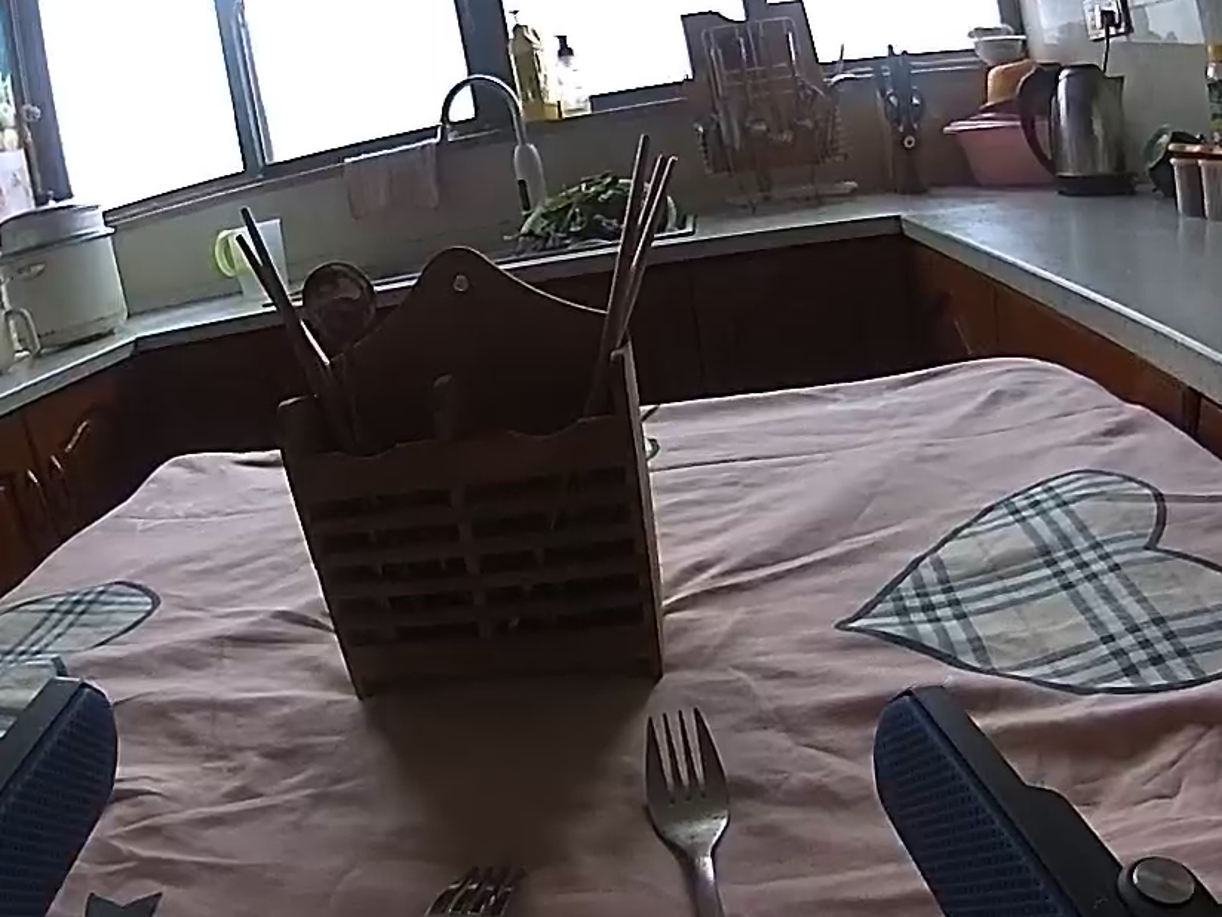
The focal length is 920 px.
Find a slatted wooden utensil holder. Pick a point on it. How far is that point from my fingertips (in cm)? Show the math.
Where the fingertips would meet: at (497, 673), depth ≈ 12.9 cm
Slatted wooden utensil holder: at (482, 552), depth ≈ 37.5 cm
Ahead = object depth - fingertip depth = 37.5 - 12.9 = 24.6 cm
Right of the fingertips ≈ -0.4 cm
Down from the fingertips ≈ 1.7 cm
Total distance = √(ahead² + right² + down²) = √(24.6² + (-0.4)² + 1.7²) = 24.7 cm
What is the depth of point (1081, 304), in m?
0.650
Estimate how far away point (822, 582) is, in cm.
41.9
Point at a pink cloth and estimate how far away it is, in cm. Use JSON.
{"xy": [292, 819], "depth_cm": 31.9}
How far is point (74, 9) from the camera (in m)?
2.323
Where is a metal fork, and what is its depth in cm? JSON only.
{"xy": [688, 806], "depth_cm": 28.8}
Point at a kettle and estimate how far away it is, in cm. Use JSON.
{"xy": [1083, 150], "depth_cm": 123.9}
